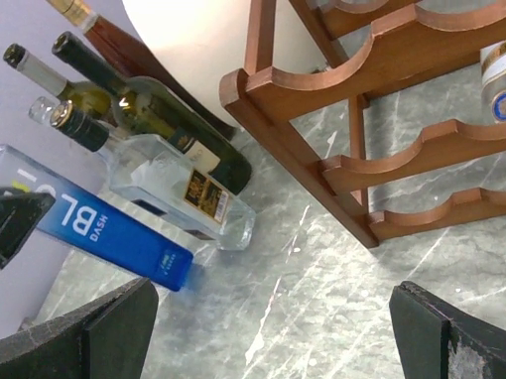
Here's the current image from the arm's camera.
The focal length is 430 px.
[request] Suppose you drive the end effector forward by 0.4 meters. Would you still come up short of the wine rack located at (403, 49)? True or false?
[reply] False
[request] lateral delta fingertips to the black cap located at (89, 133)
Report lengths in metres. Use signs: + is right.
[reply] -0.190
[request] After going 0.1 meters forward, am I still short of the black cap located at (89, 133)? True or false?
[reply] True
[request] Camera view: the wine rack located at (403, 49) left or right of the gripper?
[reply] right
